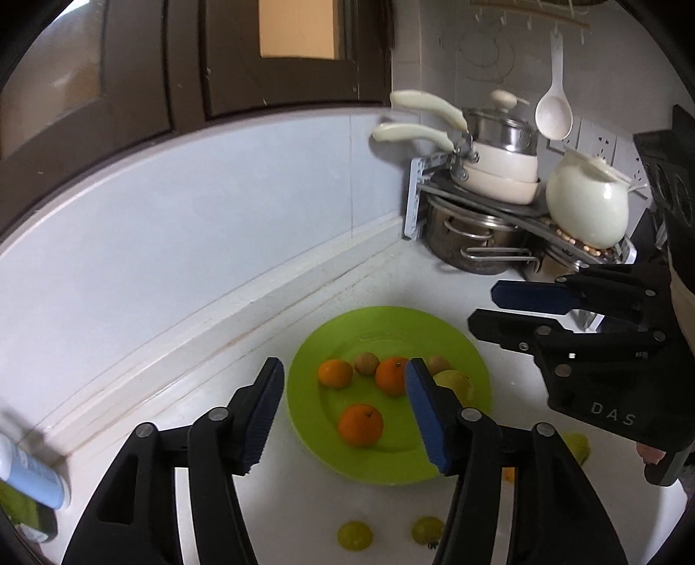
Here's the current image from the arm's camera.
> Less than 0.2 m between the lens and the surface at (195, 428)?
Yes.
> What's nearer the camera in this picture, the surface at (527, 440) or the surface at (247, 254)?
the surface at (527, 440)
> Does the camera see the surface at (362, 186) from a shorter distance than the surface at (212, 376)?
No.
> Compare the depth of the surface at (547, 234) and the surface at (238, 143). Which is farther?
That's the surface at (547, 234).
